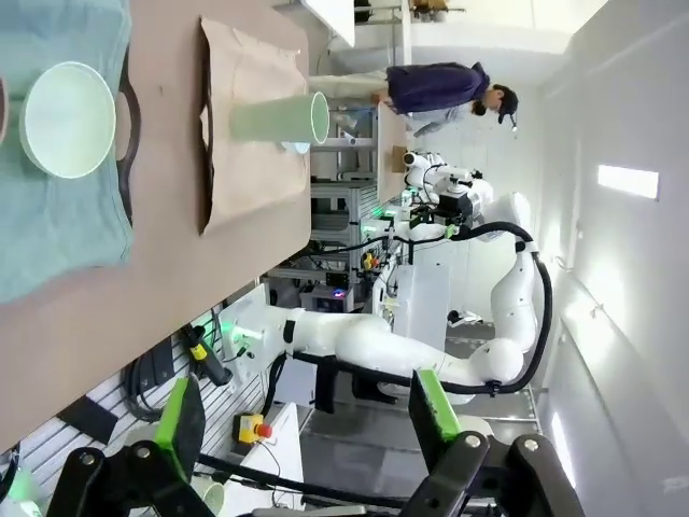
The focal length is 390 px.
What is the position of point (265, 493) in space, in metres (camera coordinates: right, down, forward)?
(-0.223, 0.710, 1.070)

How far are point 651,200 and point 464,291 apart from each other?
2662 millimetres

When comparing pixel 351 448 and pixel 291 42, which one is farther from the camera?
pixel 351 448

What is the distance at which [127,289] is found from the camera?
45.8 centimetres

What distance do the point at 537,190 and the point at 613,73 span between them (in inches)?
68.74

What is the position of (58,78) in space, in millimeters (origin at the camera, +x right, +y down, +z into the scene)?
(-256, -174, 265)

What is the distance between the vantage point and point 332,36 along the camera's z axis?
11.789 ft

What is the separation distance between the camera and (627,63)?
7.359 ft

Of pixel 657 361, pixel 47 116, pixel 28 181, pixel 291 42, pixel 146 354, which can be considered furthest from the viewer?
pixel 657 361

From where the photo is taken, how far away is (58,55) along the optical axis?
29.0 centimetres

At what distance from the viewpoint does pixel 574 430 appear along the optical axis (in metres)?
2.829

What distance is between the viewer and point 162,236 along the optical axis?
20.38 inches

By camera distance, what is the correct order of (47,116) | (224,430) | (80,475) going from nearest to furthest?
(80,475)
(47,116)
(224,430)

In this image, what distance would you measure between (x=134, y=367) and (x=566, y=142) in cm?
429.3

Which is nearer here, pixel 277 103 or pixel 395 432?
pixel 277 103

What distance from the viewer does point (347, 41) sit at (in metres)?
1.332

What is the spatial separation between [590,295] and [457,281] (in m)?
1.815

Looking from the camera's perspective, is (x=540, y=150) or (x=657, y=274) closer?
(x=657, y=274)

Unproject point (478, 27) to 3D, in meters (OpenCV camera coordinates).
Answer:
(1.491, -2.512, 3.378)

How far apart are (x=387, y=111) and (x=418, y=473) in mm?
3035

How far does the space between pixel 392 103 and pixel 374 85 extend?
0.584ft

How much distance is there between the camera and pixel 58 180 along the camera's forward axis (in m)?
0.331

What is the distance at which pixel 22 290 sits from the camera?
283 millimetres
